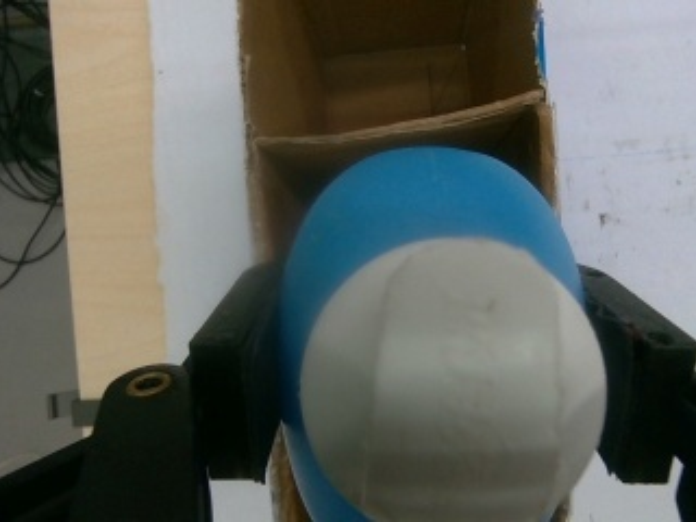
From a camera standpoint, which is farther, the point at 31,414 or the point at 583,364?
the point at 31,414

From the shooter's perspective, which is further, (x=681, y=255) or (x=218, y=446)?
(x=681, y=255)

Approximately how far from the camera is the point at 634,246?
29.2cm

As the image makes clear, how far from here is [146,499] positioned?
5.2 centimetres

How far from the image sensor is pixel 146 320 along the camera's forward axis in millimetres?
370

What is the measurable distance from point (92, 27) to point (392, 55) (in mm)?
236

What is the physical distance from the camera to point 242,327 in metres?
0.076

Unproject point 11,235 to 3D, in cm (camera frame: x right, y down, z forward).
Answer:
(-82.6, -6.1, 120.4)

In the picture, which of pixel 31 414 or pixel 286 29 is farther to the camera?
pixel 31 414

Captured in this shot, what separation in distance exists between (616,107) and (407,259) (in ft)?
0.981

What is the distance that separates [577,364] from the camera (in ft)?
0.192

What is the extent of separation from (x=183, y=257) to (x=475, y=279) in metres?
0.318

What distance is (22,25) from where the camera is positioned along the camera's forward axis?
1.075m

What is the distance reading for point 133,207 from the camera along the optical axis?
368mm

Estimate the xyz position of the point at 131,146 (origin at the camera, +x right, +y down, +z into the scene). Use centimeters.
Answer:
(-16.3, -8.7, 36.6)

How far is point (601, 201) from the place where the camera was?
0.295 metres

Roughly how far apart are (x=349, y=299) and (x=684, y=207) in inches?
12.26

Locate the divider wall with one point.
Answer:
[403, 122]
